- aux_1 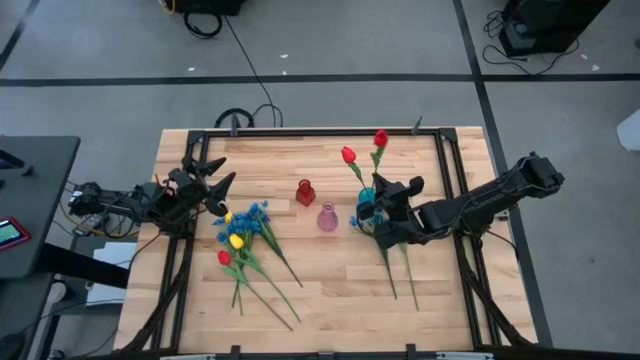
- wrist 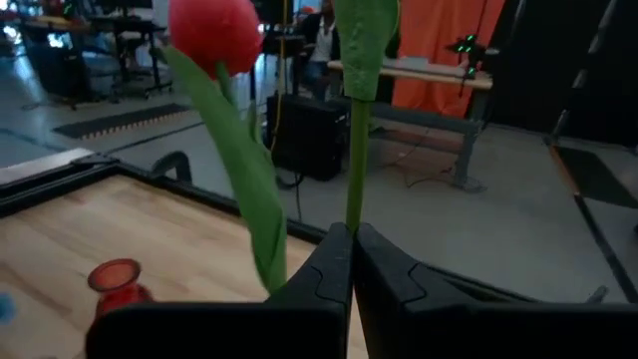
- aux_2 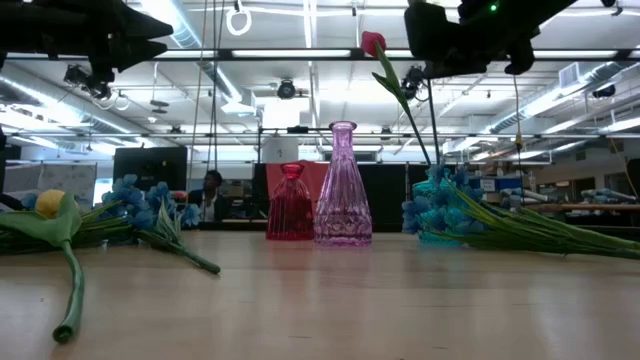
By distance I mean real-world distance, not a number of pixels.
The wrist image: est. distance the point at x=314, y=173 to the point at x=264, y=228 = 234 cm.
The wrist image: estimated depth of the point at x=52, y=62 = 357 cm.
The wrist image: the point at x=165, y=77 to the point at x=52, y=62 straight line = 129 cm.
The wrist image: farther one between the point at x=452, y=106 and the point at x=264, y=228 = The point at x=452, y=106.
